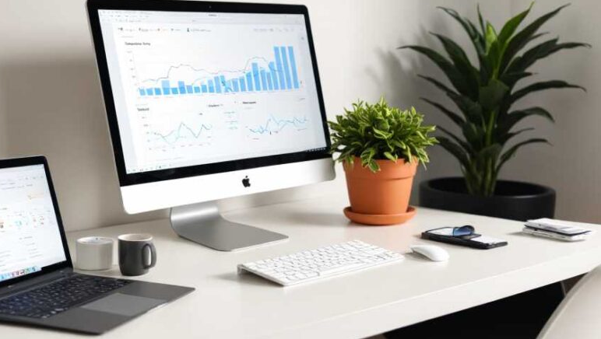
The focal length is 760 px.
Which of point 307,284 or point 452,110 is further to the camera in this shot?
point 452,110

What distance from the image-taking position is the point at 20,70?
1.64 metres

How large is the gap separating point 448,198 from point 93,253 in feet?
4.23

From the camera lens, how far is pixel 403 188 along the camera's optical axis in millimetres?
1794

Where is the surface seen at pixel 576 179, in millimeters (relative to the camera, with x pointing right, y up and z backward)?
(992, -38, -2710)

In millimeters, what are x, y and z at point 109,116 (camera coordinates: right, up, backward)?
(-373, 104, -1475)

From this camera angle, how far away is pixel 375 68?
240 centimetres

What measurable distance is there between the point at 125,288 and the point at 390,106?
4.64 ft

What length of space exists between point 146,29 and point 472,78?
1.26 meters

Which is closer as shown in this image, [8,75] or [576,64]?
[8,75]

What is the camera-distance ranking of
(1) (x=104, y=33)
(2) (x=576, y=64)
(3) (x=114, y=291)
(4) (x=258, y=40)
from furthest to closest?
(2) (x=576, y=64) > (4) (x=258, y=40) > (1) (x=104, y=33) > (3) (x=114, y=291)

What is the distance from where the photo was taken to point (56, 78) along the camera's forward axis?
67.0 inches

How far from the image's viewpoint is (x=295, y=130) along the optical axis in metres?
1.82

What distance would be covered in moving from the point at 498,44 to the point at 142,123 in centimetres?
135

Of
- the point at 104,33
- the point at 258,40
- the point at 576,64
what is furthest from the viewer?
the point at 576,64

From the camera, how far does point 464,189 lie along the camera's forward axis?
2.64 metres

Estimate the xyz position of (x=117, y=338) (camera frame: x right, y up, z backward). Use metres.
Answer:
(-0.24, -0.23, -1.02)

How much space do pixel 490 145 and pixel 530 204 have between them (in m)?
0.28

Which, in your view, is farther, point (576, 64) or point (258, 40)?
point (576, 64)

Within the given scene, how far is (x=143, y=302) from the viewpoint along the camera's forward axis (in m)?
1.16

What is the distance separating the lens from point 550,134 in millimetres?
2772

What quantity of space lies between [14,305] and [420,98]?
164 cm

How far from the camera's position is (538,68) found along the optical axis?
2.77 metres
